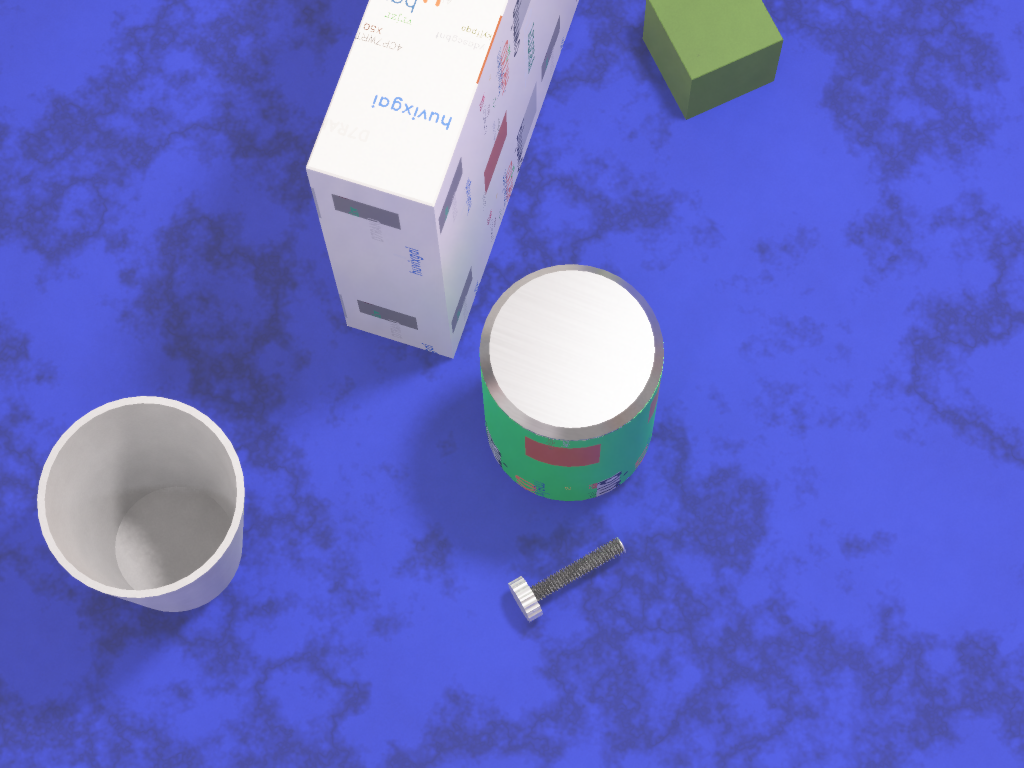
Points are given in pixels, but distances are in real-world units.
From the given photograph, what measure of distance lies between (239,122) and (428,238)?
0.21 m

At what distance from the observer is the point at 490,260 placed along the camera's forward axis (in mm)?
1059

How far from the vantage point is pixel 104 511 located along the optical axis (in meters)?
1.00

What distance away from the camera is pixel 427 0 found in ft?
2.91

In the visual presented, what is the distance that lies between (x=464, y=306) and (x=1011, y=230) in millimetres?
252

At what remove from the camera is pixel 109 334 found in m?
1.05

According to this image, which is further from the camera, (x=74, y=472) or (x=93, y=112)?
(x=93, y=112)

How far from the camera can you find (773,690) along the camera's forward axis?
100.1cm

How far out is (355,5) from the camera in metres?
1.10

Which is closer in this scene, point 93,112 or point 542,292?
point 542,292

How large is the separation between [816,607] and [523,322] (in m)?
0.19

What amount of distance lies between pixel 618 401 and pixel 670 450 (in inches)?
4.47

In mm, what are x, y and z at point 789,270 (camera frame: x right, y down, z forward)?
(126, -51, 1055)

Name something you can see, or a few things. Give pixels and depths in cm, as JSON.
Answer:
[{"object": "bolt", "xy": [561, 578], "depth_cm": 100.4}]

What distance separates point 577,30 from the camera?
109.1 centimetres

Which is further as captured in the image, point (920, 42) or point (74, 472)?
point (920, 42)

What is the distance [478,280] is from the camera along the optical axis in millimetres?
1048

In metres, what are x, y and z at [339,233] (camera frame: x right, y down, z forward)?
(-0.069, -0.060, 0.928)
